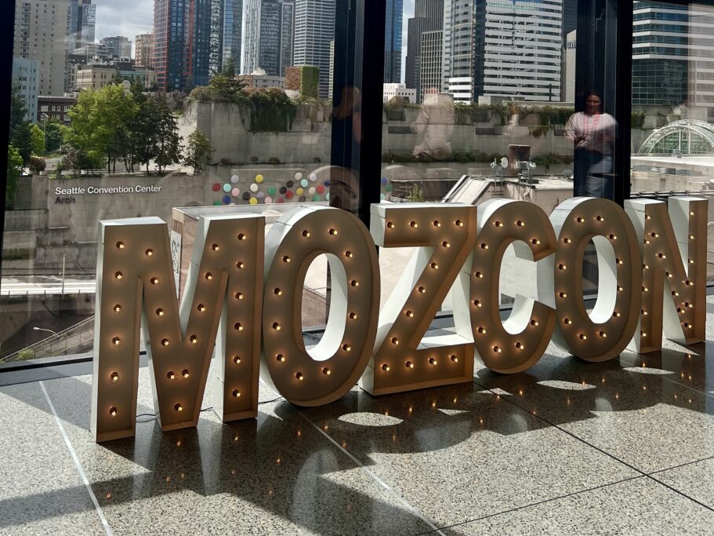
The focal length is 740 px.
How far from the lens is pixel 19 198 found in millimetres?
2657

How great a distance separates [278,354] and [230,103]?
1158 millimetres

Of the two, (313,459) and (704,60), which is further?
(704,60)

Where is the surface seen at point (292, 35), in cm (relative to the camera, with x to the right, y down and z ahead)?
(-27, -96, 306)

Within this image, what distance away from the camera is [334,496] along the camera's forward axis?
6.10 feet

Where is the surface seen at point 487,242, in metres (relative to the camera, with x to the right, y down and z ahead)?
(0.47, -0.09, 2.72)

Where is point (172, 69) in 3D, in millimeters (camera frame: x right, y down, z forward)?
(-704, -757, 2824)

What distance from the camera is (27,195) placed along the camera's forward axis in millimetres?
2666

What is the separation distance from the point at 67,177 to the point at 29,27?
0.54 metres

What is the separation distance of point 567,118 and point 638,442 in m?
2.07

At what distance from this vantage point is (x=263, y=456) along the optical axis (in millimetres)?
2078

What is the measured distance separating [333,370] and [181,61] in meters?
1.33

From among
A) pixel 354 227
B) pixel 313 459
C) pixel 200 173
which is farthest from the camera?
pixel 200 173

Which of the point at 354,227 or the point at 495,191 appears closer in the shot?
the point at 354,227

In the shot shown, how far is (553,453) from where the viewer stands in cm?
215

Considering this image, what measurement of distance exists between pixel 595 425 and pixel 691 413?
14.5 inches

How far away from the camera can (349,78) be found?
320 centimetres

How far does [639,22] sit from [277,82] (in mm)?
2140

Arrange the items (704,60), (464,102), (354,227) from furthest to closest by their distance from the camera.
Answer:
(704,60) > (464,102) > (354,227)

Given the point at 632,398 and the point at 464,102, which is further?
the point at 464,102

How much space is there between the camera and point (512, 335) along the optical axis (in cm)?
281

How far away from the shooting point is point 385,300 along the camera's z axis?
3.50 m

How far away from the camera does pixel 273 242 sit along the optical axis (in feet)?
7.75
